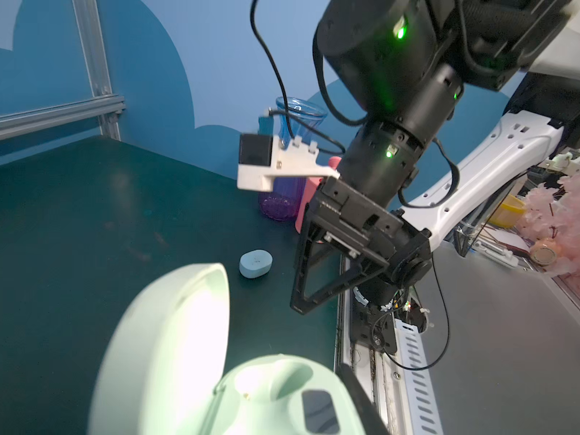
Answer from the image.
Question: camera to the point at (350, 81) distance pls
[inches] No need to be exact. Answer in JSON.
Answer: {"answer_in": 7}

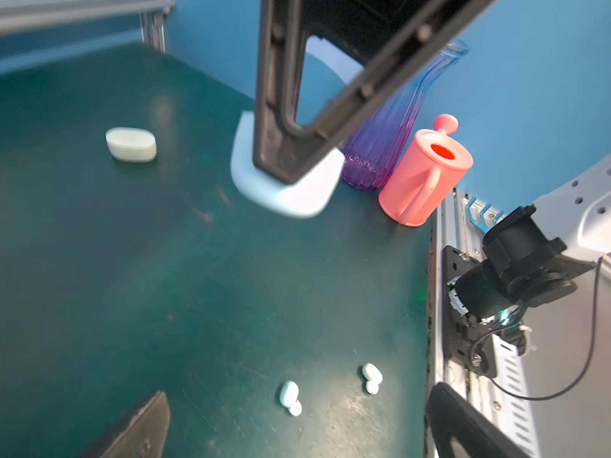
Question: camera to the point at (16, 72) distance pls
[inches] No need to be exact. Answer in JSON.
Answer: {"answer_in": 16}

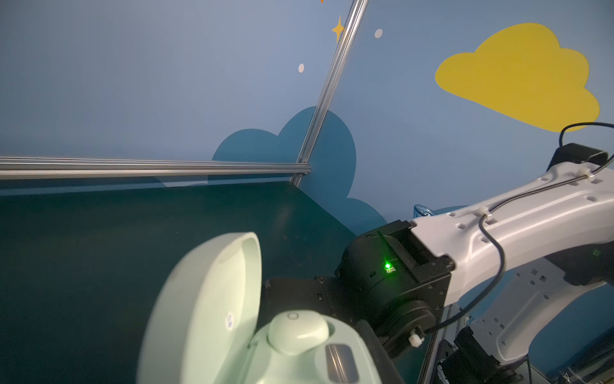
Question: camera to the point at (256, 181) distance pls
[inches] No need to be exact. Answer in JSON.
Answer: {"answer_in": 33}

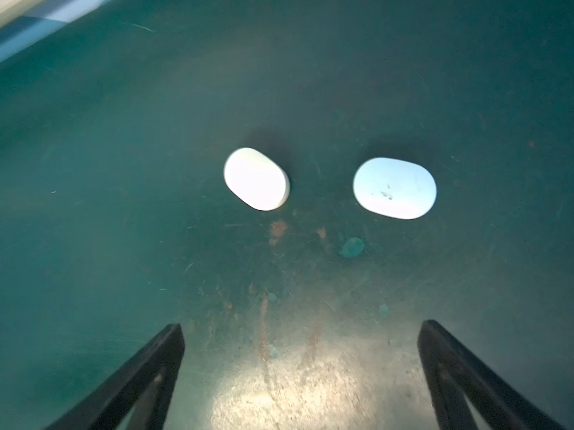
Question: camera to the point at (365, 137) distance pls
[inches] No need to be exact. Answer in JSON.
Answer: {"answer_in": 8}

